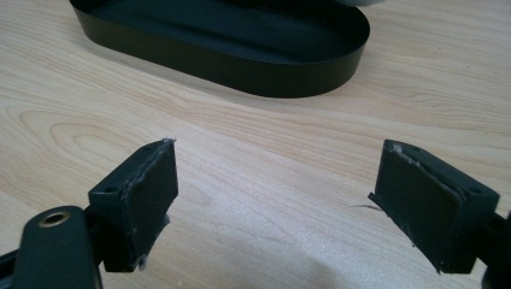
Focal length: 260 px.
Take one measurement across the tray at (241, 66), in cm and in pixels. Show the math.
Actual span ≈ 22.0 cm
Edges: (110, 48), (363, 48)
Span in pixels = 363 - 110 = 253 px
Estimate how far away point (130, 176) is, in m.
0.069
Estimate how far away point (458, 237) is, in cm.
6.4
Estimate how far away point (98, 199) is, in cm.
6.2
